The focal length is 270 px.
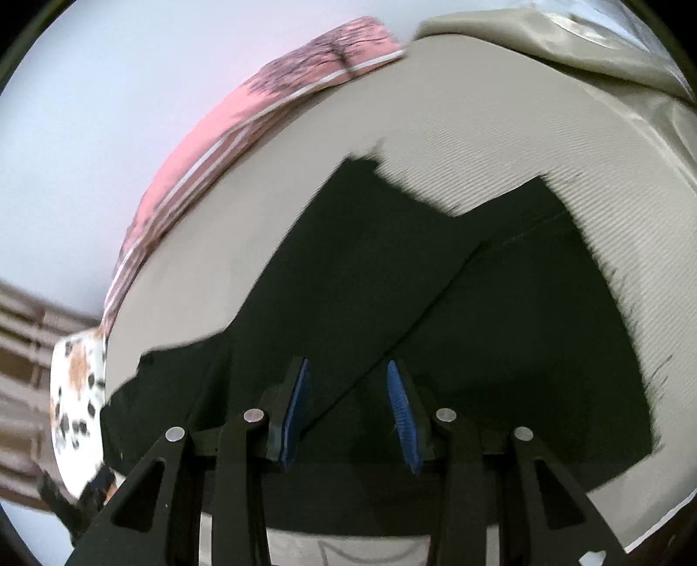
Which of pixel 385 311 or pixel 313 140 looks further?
pixel 313 140

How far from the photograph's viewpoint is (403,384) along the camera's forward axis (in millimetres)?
97

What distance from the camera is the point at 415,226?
7.08 inches

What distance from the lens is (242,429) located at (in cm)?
7.0

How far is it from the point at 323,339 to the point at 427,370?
0.235 ft

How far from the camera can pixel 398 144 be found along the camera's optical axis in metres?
0.22

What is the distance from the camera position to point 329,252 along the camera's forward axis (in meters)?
0.20

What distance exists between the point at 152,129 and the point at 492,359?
2.268ft

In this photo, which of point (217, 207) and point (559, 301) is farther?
point (217, 207)

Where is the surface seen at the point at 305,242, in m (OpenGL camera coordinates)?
(-0.033, 0.042, -0.210)

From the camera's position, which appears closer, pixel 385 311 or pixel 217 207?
pixel 385 311

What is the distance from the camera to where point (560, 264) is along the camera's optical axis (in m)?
0.12

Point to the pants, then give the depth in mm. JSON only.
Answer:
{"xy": [436, 305], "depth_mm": 155}

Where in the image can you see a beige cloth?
[588,48]

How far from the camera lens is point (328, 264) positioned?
0.646 ft

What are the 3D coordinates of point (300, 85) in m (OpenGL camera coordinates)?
(-0.064, 0.289, -0.286)

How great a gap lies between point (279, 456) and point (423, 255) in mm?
142

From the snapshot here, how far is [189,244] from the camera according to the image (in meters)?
0.37

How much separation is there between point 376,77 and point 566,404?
16.02 inches
